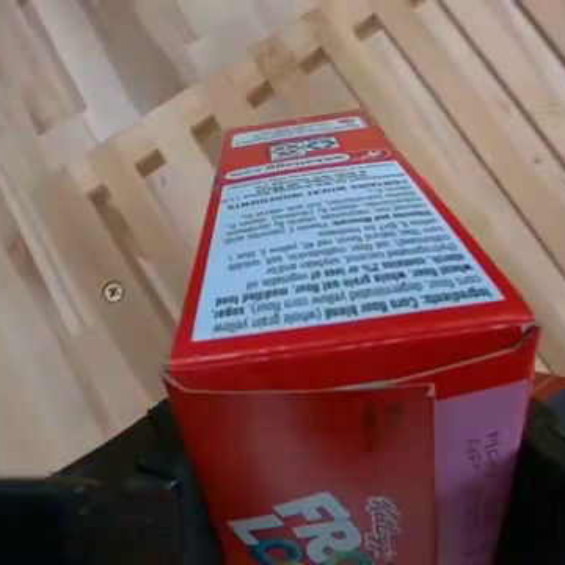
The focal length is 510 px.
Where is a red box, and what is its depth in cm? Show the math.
Pixel: (349, 377)
Edges: (178, 337), (537, 340)
Apparent size = √((537 − 178)² + (340 − 337)²) = 359 px
True size ≈ 4.3 cm
Depth = focal length × true size ÷ apparent size = 510 × 4.3 ÷ 359 = 6.1 cm
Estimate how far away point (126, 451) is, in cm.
6.3
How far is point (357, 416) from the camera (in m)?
0.062
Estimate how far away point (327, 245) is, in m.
0.078
